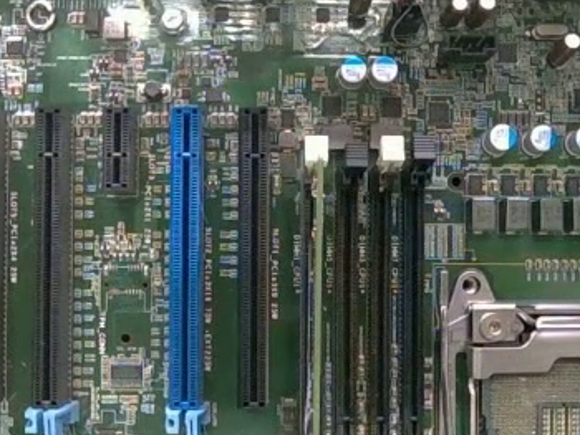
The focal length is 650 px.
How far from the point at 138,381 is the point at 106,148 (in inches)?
2.85

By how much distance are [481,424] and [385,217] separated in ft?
0.231

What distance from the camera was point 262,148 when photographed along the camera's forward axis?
20.2cm

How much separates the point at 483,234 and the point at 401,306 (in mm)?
35

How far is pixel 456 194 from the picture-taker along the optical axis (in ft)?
0.677

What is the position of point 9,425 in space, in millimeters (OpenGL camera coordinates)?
(-87, -65, -197)

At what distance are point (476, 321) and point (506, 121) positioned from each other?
64mm

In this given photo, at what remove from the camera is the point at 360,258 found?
0.665 feet

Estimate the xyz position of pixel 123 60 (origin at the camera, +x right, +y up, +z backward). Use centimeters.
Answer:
(-5.2, 4.9, -20.8)

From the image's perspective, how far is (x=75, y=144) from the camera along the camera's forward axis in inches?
8.06

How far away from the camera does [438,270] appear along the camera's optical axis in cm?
20.4

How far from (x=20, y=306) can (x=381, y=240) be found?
11.4 centimetres

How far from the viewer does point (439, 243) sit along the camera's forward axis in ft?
0.672

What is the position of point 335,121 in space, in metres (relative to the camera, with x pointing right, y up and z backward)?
(0.014, 0.030, -0.208)

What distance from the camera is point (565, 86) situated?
21.1 cm

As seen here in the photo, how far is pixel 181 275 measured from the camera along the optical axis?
0.195 meters

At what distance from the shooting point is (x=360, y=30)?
0.691 ft

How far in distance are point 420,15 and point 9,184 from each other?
0.444 feet
